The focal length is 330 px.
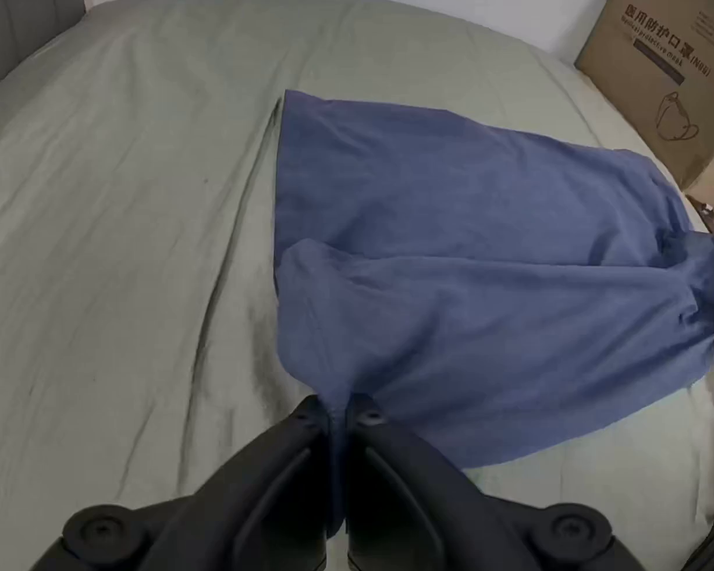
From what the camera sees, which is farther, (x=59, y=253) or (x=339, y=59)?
(x=339, y=59)

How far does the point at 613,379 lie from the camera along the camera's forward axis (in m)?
0.22

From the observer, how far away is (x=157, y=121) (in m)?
0.26

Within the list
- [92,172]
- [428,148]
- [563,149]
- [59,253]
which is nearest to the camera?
[59,253]

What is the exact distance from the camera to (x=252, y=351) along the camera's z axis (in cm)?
18.1

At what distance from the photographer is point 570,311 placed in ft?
0.76

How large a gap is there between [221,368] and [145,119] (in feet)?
0.87

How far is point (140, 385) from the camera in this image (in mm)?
156

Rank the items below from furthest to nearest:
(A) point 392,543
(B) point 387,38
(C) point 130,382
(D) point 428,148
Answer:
(B) point 387,38, (D) point 428,148, (C) point 130,382, (A) point 392,543

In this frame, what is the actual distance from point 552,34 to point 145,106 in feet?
3.77

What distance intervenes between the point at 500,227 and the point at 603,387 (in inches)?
6.41

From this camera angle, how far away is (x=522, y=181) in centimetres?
31.1

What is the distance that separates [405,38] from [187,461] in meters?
0.65

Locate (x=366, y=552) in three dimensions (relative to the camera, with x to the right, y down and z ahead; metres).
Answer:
(0.004, 0.083, 0.082)

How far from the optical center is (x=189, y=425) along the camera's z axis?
0.15 metres

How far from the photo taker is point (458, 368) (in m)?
0.20

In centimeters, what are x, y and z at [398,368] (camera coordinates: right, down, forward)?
(2.4, 4.8, 18.8)

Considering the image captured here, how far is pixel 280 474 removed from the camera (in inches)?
2.72

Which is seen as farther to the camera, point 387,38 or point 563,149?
point 387,38

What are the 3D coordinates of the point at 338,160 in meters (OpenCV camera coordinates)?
(-0.015, -0.106, 0.269)

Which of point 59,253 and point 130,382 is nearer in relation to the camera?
point 130,382

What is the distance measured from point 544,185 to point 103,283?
41.5cm

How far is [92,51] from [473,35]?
2.625 ft
